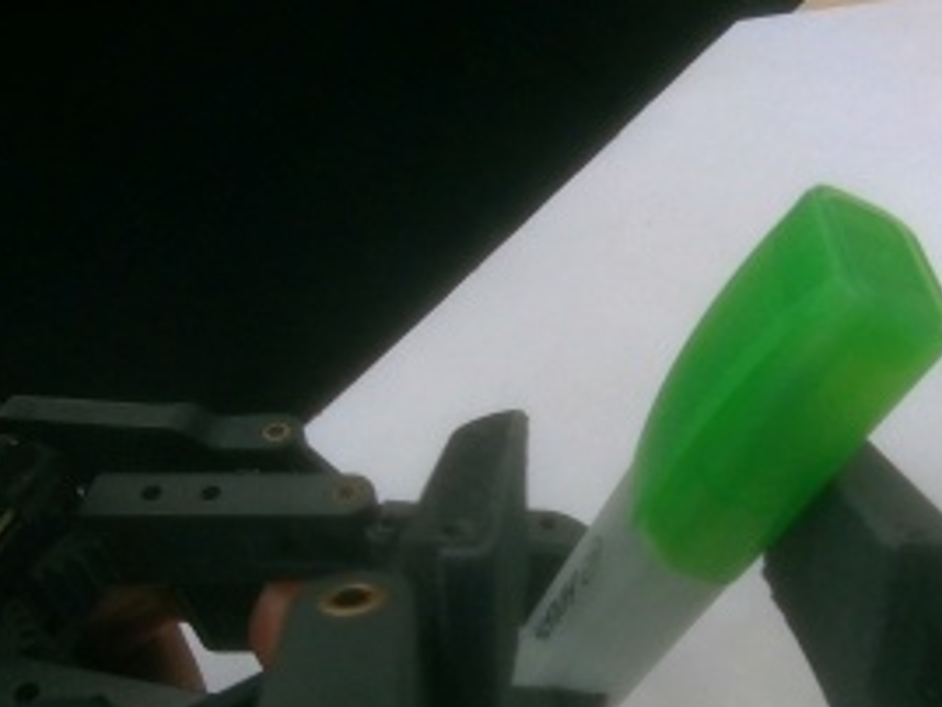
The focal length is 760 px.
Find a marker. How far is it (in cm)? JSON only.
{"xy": [824, 327], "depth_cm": 5.7}
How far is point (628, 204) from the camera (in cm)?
40.7
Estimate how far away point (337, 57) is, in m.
0.835
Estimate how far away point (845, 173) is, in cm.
32.7
